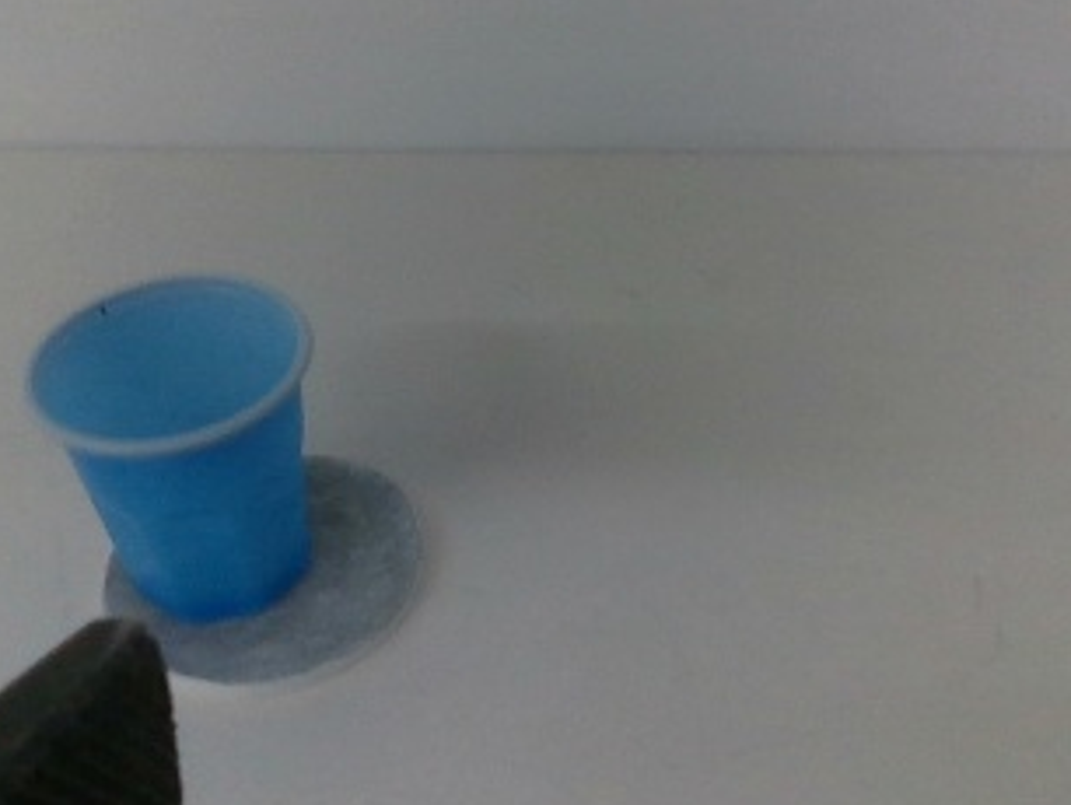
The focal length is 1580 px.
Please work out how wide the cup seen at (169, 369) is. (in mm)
57 mm
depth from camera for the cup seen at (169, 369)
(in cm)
42.0 cm
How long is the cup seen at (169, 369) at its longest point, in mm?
90 mm
